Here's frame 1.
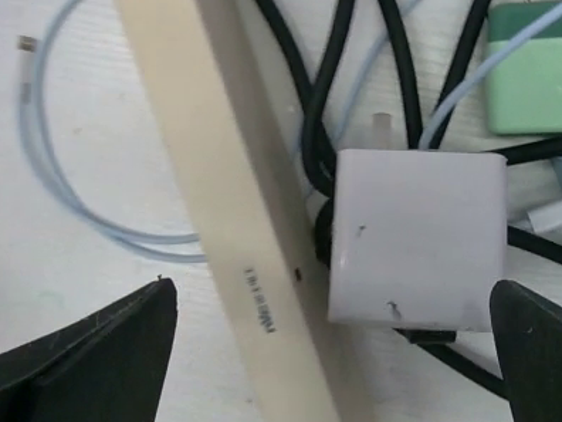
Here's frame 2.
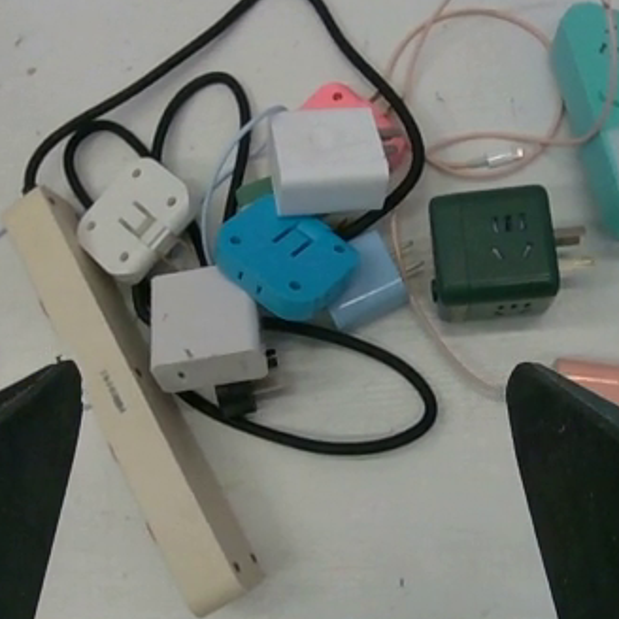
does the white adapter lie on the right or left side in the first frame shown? Right.
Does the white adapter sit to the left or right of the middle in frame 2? Left.
